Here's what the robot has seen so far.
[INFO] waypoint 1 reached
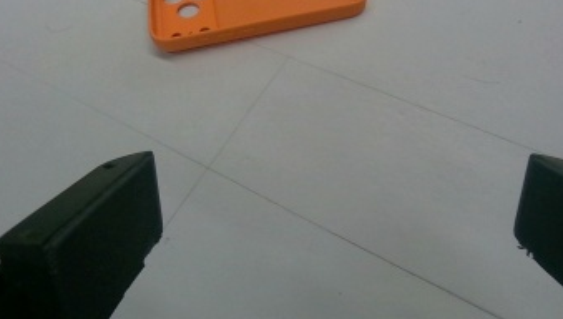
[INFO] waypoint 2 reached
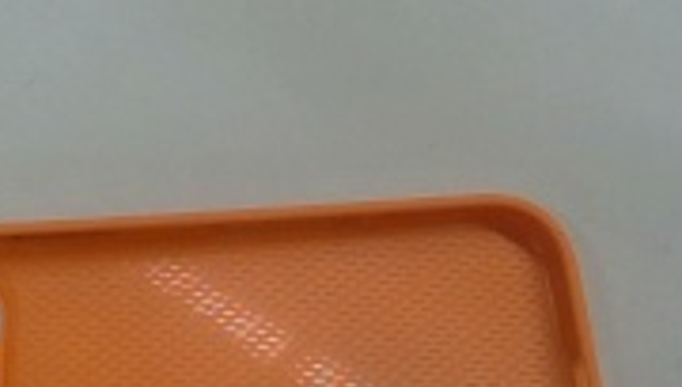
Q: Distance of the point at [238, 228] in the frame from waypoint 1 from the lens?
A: about 7.6in
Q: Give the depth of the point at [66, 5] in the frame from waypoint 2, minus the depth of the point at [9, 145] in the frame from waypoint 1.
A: -1.8in
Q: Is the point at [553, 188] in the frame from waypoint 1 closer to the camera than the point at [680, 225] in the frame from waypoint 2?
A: yes
